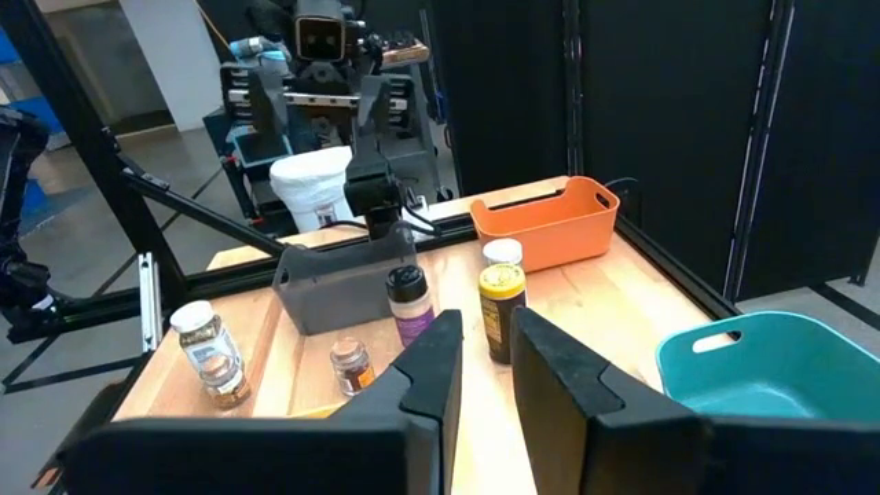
Input: Which direction, left or right, do you sweep the yellow-lidded jar to get it closer to the gripper, as the camera sees it?
Output: left
Input: From the camera's view, which way should the gripper move to get away from the yellow-lidded jar: right or left?
Output: left
